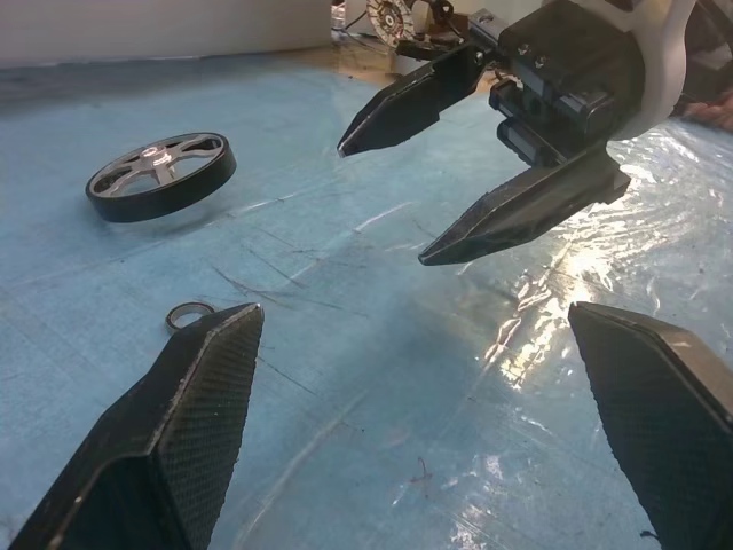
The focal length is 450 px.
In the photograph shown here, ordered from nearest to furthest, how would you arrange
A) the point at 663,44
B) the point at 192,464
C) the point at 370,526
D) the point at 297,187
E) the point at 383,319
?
the point at 192,464 < the point at 370,526 < the point at 663,44 < the point at 383,319 < the point at 297,187

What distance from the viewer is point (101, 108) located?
423 mm

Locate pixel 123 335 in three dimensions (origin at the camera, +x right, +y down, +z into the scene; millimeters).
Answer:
(-99, 23, 181)

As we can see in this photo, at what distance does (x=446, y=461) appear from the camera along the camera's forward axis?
0.482 ft

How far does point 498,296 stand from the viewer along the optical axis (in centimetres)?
22.5

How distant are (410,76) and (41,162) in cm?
27.6

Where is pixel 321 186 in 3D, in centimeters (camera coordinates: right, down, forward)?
(-3.3, -6.5, 31.8)

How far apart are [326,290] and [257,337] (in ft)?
0.39

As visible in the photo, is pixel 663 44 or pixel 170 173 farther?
pixel 170 173

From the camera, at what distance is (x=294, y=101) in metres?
0.50

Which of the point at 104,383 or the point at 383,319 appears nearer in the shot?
the point at 104,383

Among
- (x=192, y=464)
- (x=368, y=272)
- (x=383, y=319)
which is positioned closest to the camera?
(x=192, y=464)

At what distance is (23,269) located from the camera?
0.688ft

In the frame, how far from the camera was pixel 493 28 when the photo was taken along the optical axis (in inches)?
6.77

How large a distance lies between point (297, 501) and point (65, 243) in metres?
0.19

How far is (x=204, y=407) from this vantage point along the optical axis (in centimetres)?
7.2

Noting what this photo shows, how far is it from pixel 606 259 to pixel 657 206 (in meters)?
0.12

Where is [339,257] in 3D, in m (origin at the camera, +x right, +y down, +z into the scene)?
(-0.015, -0.012, 0.244)

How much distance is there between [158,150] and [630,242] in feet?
0.98

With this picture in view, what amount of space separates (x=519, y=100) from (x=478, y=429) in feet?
0.44

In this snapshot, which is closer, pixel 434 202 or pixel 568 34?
pixel 568 34

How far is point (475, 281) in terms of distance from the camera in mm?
235

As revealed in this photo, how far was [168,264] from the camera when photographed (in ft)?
0.74
